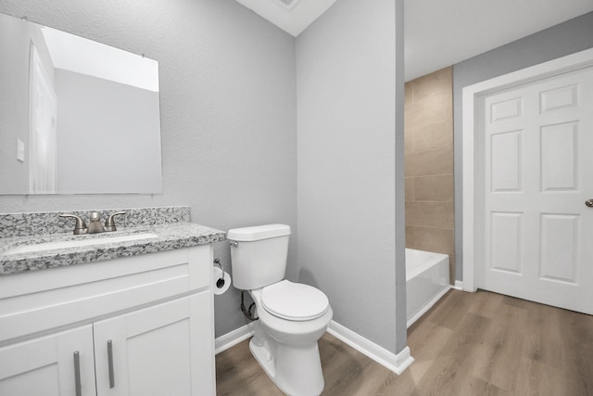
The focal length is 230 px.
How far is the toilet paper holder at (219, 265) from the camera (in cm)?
127.3
